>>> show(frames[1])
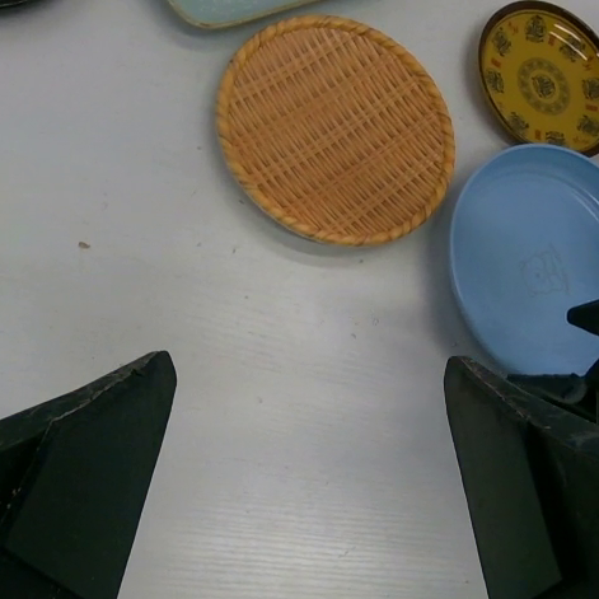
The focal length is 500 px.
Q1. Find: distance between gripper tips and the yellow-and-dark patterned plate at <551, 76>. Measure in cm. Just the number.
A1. 42.9

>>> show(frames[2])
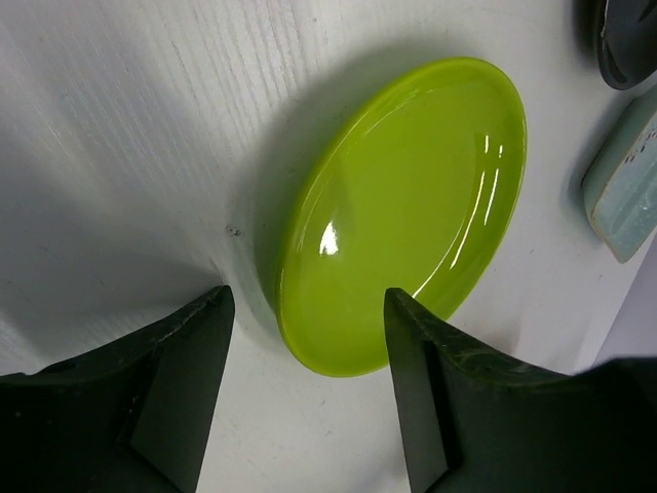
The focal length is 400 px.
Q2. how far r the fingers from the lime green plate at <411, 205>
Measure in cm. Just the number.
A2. 7.1

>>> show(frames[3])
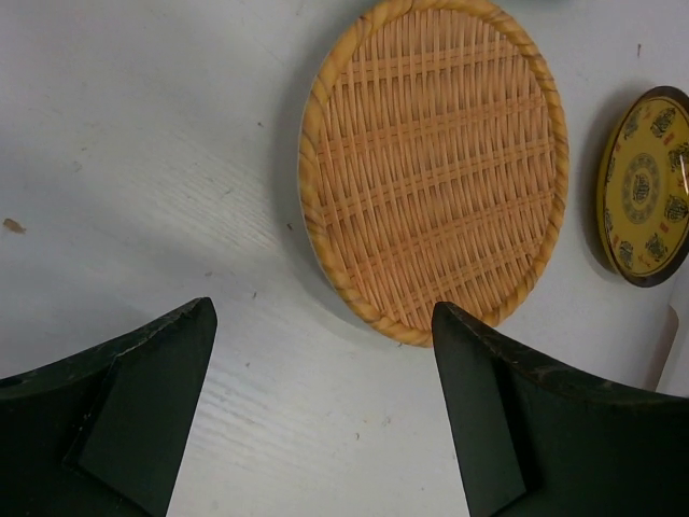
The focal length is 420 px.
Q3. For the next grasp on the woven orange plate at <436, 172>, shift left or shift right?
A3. right

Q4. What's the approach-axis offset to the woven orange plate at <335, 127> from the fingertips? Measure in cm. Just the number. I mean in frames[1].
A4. 25.4

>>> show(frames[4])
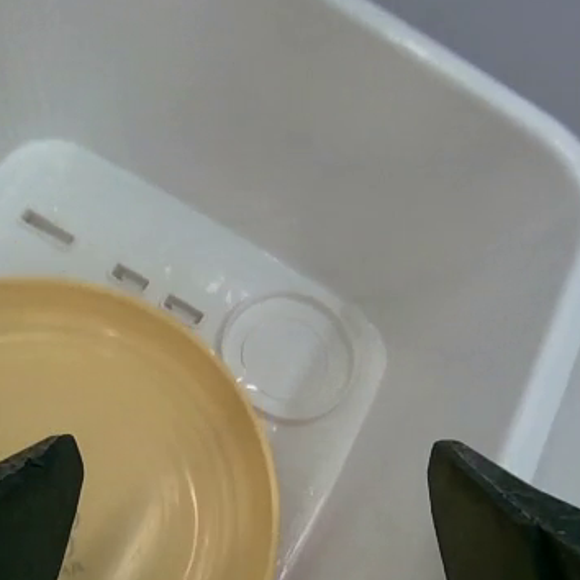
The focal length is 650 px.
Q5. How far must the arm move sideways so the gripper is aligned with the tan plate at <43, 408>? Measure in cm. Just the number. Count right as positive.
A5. -9.7

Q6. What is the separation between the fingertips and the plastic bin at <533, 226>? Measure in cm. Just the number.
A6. 14.8

